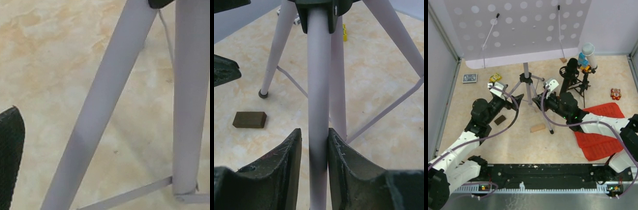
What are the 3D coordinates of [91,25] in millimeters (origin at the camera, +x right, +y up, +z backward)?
(-16, 98, -514)

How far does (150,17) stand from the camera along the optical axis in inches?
6.18

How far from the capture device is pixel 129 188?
38.9 centimetres

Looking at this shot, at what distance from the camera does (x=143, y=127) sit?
1.375 feet

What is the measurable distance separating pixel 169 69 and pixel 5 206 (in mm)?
348

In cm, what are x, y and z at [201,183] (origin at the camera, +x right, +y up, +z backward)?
(8.8, -7.0, -37.7)

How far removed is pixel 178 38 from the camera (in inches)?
7.61

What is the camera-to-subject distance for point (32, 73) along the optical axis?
0.48 m

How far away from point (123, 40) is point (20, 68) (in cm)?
33.8

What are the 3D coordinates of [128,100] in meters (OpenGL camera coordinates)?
(0.025, 0.006, -0.441)

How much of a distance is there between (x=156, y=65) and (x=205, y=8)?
291mm

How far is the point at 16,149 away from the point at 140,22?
6.4 centimetres

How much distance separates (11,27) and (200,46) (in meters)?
0.38

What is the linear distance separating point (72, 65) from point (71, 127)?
0.272 feet

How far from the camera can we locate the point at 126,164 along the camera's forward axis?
399 millimetres

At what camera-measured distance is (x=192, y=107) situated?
0.23 metres

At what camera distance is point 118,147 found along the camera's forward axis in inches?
16.13

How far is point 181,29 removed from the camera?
187 mm
